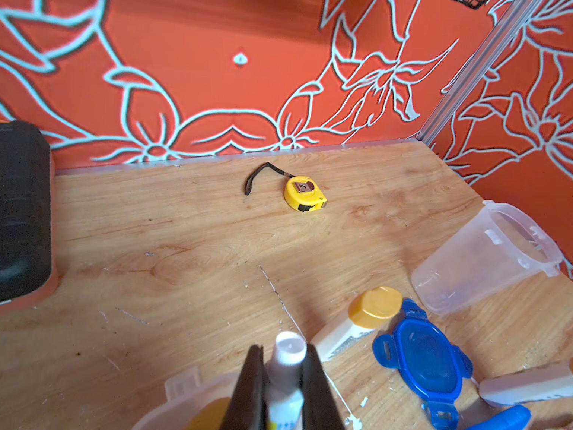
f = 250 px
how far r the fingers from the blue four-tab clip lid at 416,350 About 26.9 centimetres
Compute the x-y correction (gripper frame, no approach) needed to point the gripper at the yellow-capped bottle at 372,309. 6.2 centimetres right and 4.9 centimetres down
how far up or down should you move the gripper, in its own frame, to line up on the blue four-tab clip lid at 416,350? 17.6 centimetres down
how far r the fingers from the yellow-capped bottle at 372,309 About 10.6 centimetres
